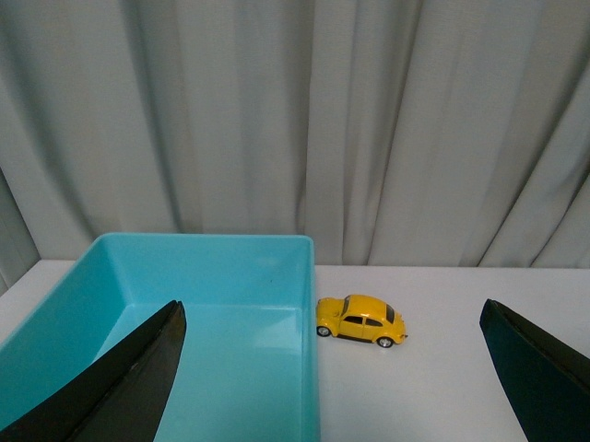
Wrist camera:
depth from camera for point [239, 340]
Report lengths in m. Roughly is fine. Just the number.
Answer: 0.42
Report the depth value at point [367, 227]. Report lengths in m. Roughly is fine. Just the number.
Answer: 0.50
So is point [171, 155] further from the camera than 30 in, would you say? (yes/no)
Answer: No
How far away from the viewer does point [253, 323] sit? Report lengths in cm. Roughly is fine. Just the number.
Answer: 44
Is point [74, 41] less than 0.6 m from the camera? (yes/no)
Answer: Yes
